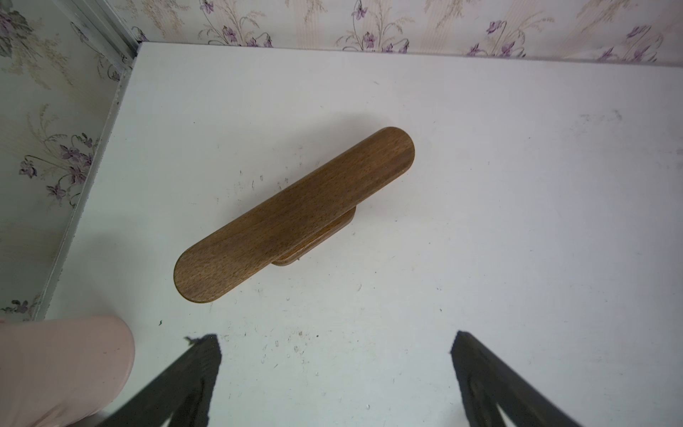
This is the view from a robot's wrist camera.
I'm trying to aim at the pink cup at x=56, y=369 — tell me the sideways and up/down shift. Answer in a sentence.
I'd say 232 millimeters to the left and 110 millimeters down.

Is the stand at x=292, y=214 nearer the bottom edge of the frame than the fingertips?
No.

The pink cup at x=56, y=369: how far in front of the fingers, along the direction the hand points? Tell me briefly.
Still 58 millimeters.

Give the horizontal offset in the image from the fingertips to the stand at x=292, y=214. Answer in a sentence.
It comes to 42 millimeters to the left.

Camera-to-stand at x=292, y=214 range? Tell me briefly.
Depth: 223 millimeters.

